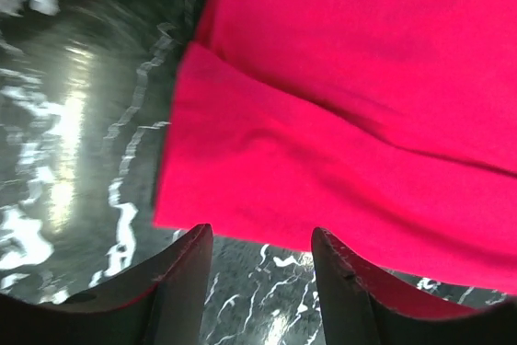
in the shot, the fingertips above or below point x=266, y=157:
below
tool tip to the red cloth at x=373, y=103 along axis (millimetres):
95
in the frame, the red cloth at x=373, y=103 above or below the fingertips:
above
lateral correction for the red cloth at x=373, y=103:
right
